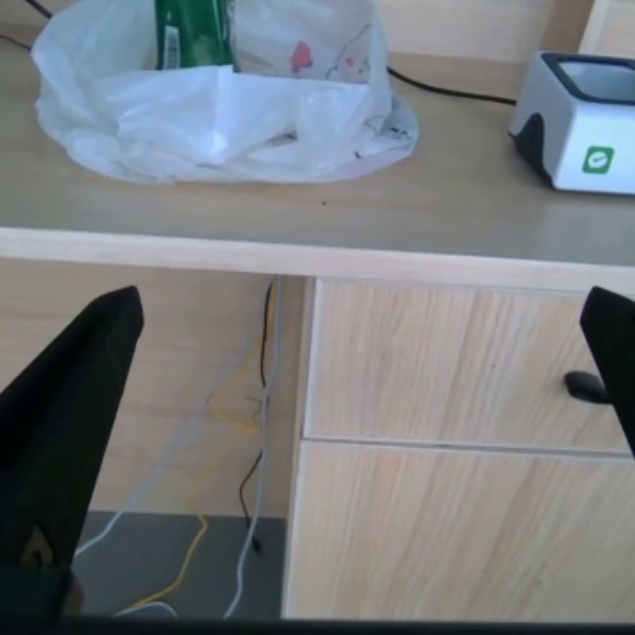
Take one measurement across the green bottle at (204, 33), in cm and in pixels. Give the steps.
Real size ≈ 5.5 cm
Edge pixels: (158, 35), (232, 33)
Size in the image = √((232 − 158)² + (35 − 33)²) = 74 px
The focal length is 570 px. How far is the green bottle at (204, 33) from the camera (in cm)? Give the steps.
Distance = focal length × real size / size in the image = 570 × 5.5 / 74 = 42.4 cm
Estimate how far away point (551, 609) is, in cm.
52.3
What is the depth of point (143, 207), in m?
0.319
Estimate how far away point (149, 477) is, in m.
1.117
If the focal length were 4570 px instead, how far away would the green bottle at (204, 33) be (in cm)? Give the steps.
Distance = focal length × real size / size in the image = 4570 × 5.5 / 74 = 339.7 cm
